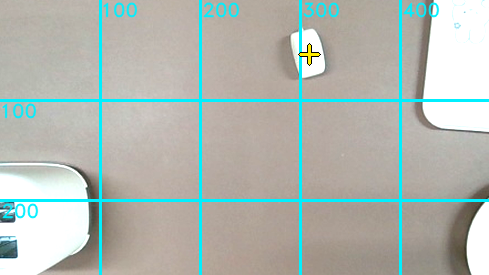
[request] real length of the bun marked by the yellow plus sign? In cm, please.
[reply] 7
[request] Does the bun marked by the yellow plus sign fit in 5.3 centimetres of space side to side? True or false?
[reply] True.
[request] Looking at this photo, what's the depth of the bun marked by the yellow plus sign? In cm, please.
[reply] 57
